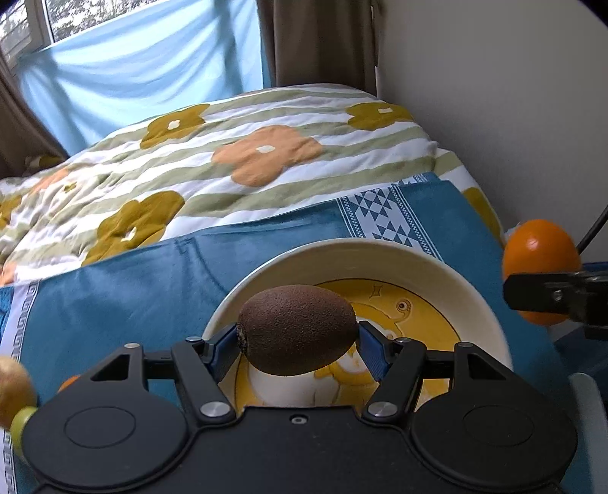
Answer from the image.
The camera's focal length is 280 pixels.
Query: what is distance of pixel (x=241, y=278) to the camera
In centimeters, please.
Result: approx. 23.9 centimeters
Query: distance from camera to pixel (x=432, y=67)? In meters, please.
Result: approx. 0.750 meters
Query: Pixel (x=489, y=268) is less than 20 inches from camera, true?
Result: yes
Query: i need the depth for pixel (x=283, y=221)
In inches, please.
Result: approx. 11.1 inches
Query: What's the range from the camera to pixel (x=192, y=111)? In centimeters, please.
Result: approx. 93.0 centimeters
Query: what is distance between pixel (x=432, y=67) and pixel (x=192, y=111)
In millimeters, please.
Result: approx. 912 millimeters
